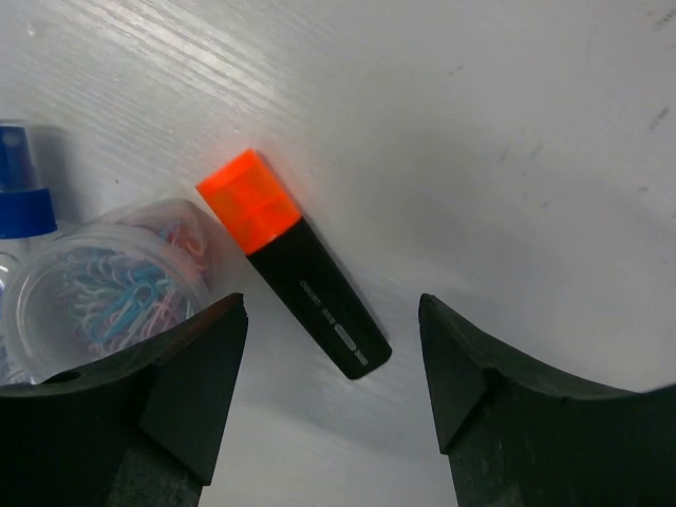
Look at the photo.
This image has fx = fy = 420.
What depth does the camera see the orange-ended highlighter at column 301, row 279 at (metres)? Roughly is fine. 0.16 m.
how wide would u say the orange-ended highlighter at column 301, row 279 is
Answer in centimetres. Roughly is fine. 3 cm.
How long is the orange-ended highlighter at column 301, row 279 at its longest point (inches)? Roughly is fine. 4 in.
